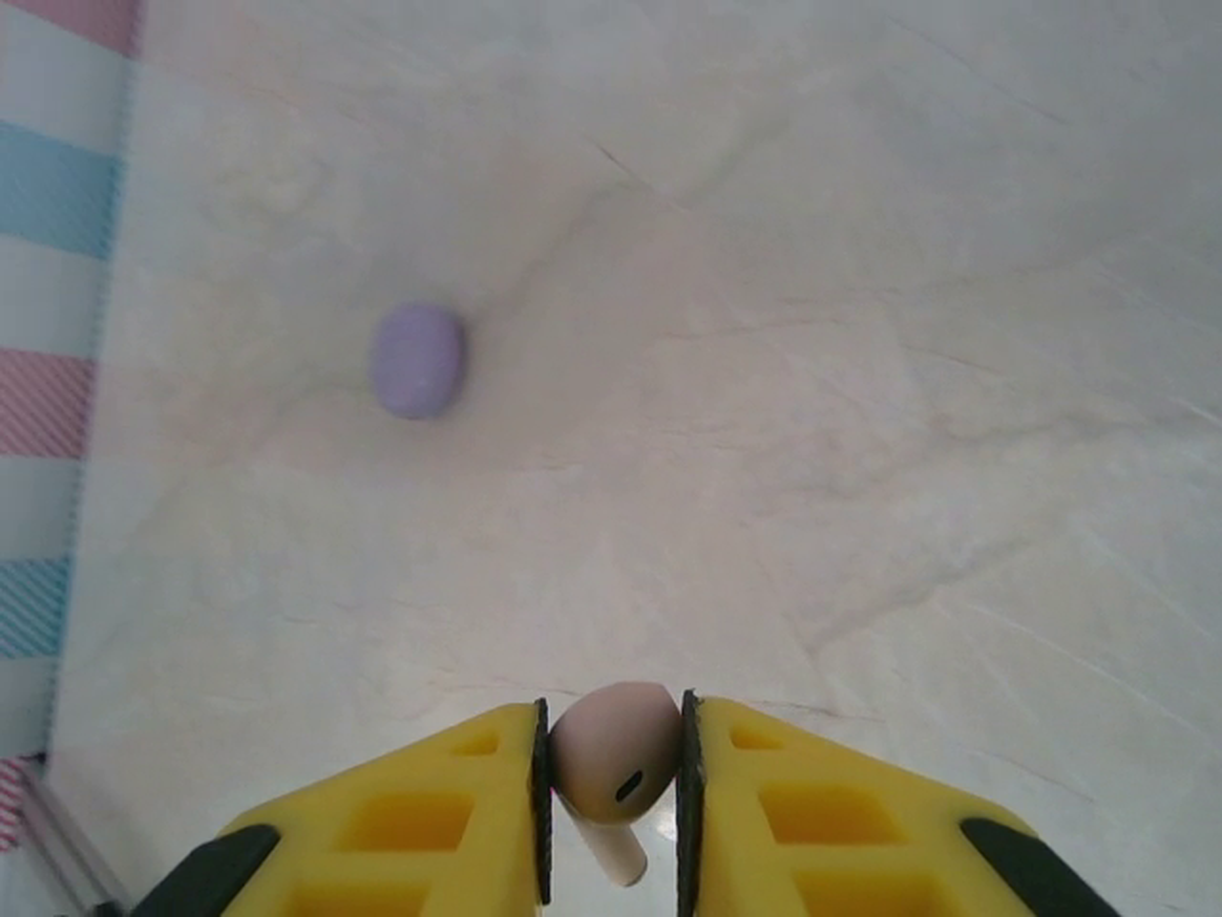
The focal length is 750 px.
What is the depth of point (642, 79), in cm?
26.4
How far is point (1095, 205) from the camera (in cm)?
17.6
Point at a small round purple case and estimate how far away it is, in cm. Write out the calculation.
Pixel: (417, 354)
Opposite edges: (417, 304), (417, 417)
Size in the image = 417 - 304 = 113 px
Real size ~ 4.6 cm
Depth = focal length * real size / size in the image = 750 * 4.6 / 113 = 30.5 cm
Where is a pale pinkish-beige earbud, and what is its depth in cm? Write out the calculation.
Pixel: (617, 744)
Opposite edges: (554, 783), (667, 783)
Size in the image = 667 - 554 = 113 px
Real size ~ 1.3 cm
Depth = focal length * real size / size in the image = 750 * 1.3 / 113 = 8.6 cm
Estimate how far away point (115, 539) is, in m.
0.546
